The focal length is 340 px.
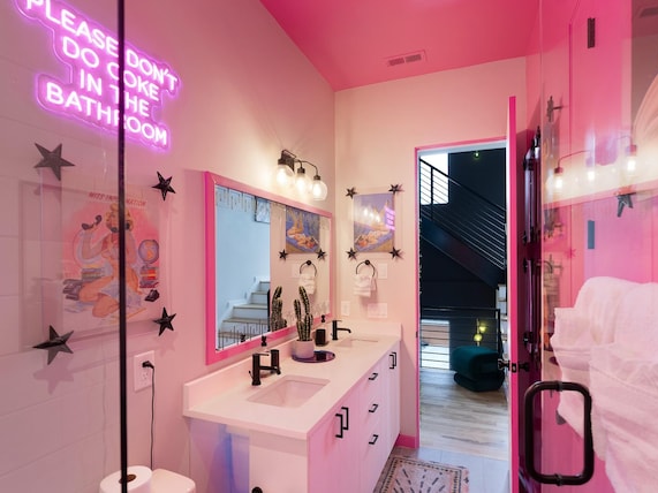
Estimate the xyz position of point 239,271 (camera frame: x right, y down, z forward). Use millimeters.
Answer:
(-473, 131, 1791)

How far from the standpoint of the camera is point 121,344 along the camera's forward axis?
3.33 feet

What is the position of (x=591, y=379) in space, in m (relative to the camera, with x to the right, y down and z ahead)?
(0.52, 0.27, 0.67)

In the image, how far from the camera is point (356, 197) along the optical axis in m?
2.96

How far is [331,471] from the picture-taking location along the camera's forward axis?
4.73ft

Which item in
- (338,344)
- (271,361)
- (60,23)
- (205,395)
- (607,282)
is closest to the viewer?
(607,282)

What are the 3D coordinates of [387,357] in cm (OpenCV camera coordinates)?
(42, 79, 239)

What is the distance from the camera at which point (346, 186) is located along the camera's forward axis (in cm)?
300

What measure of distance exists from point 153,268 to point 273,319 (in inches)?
34.8

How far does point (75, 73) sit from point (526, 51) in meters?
2.74

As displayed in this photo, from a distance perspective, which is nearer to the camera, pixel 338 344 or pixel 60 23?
pixel 60 23

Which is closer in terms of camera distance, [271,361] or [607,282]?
[607,282]

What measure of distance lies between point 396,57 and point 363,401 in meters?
2.37

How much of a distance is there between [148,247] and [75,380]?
1.59ft

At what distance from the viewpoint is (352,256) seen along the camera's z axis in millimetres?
2944

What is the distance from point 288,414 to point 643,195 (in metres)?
1.29

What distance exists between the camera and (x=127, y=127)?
1.21m

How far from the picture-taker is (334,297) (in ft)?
9.64

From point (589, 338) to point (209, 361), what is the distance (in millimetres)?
1418

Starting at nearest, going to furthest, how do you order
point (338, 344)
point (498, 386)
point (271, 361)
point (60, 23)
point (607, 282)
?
point (607, 282), point (60, 23), point (271, 361), point (338, 344), point (498, 386)

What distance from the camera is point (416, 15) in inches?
81.4

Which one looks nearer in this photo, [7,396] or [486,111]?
[7,396]

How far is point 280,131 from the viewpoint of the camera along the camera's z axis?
2.20 meters
